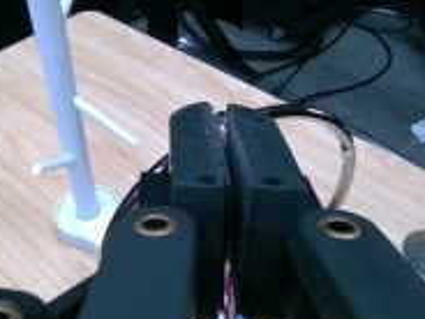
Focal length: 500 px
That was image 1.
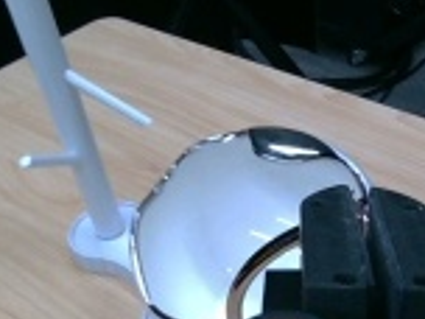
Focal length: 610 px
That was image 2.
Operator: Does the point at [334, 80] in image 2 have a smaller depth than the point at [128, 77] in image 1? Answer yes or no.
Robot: No.
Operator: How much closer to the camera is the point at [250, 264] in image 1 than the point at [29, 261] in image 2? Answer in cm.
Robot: 37
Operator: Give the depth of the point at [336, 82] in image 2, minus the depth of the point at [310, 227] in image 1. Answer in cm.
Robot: 163
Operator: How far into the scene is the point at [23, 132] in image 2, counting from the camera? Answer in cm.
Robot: 59
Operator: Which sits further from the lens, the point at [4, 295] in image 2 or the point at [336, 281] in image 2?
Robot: point at [4, 295] in image 2
